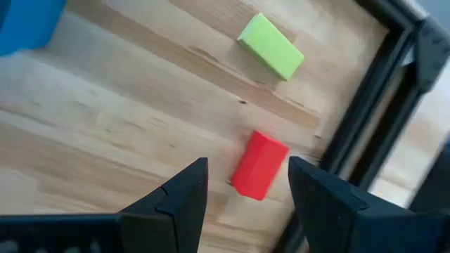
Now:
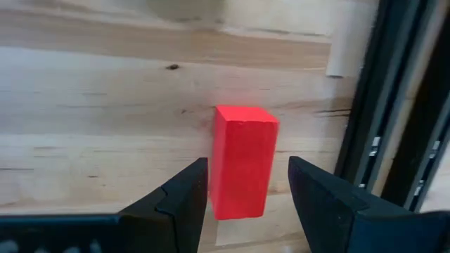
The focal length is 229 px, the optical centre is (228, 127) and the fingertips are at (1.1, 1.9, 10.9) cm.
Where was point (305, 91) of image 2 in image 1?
[301, 139]
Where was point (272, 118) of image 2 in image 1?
[284, 145]
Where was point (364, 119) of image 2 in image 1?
[328, 164]
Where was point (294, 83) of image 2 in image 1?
[297, 133]
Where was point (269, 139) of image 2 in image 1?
[281, 156]
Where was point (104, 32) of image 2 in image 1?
[220, 74]
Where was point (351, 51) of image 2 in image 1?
[329, 127]
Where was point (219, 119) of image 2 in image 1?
[254, 137]
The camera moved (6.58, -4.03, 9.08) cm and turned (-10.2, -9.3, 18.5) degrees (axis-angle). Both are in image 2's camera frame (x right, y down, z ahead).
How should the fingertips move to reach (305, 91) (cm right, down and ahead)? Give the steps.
Match in image 1: (301, 139)
Lens distortion: small
Corrected for the turn = (301, 139) rotated by (10.2, 9.3, -18.5) degrees = (339, 66)
Parallax in x = 339 − 305 = 34 px
Pixels from centre = 339 − 228 = 111 px
Depth = (focal length × move right − pixels from centre × move ahead) / parallax = (229 × 6.58 − 111 × 9.08) / 34 = (1506.82 − 1007.88) / 34 = 498.94 / 34 = 14.7 cm
Right of the camera = (x − centre x) × depth / focal length = (305 − 228) × 14.7 / 229 = 4.9 cm
Down from the camera = (y − centre y) × depth / focal length = (91 − 127) × 14.7 / 229 = -2.3 cm
Offset = (right, down, depth) − fingertips = (4.9, -2.3, 14.7) − (1.1, 1.9, 10.9) = (3.8, -4.2, 3.8) cm
Between the fingers? no
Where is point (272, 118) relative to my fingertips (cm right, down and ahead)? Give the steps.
Match in image 1: (284, 145)
Lens distortion: small
Corrected for the turn = (284, 145) rotated by (10.2, 9.3, -18.5) degrees = (322, 78)
Parallax in x = 322 − 272 = 50 px
Pixels from centre = 322 − 228 = 94 px
Depth = (focal length × move right − pixels from centre × move ahead) / parallax = (229 × 6.58 − 94 × 9.08) / 50 = (1506.82 − 853.52) / 50 = 653.3 / 50 = 13.1 cm
Right of the camera = (x − centre x) × depth / focal length = (272 − 228) × 13.1 / 229 = 2.5 cm
Down from the camera = (y − centre y) × depth / focal length = (118 − 127) × 13.1 / 229 = -0.5 cm
Offset = (right, down, depth) − fingertips = (2.5, -0.5, 13.1) − (1.1, 1.9, 10.9) = (1.4, -2.4, 2.2) cm
Between the fingers? no
